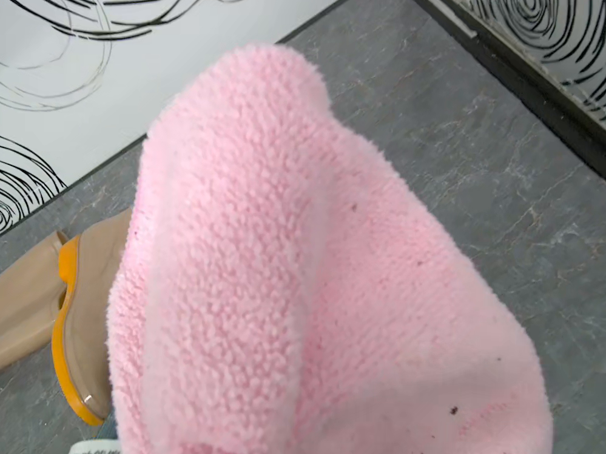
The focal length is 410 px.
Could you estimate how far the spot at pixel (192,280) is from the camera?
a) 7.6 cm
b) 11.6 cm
a
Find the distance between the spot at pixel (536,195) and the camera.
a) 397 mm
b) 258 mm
a
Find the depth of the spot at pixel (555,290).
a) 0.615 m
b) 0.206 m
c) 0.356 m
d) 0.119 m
c
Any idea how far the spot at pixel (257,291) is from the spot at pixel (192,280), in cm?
1.3 cm
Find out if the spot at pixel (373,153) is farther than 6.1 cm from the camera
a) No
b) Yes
b
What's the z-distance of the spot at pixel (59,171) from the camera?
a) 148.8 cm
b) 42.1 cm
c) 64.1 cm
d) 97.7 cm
c
